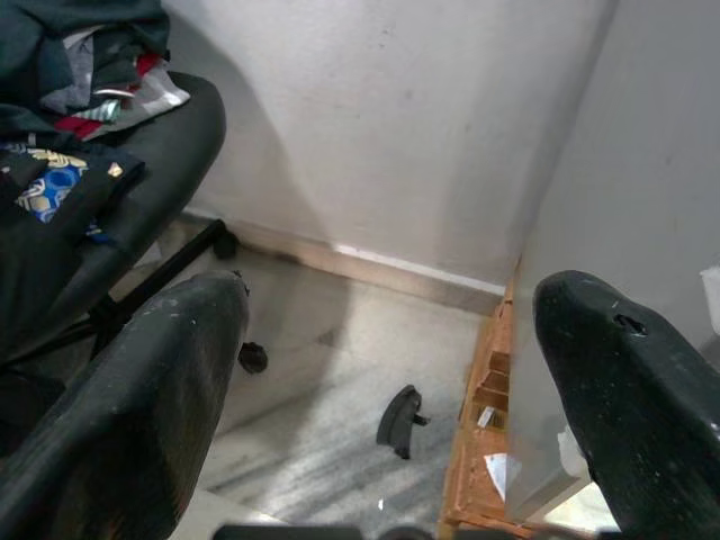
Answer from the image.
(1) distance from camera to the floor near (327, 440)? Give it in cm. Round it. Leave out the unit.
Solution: 79
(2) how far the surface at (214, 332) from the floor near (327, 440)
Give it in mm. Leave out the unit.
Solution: 765
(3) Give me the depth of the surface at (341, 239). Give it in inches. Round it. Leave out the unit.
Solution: 36
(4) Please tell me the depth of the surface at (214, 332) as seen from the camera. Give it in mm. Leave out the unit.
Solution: 81
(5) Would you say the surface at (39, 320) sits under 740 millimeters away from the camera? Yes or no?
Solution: yes
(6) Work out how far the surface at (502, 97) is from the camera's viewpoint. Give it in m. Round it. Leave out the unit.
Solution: 0.60
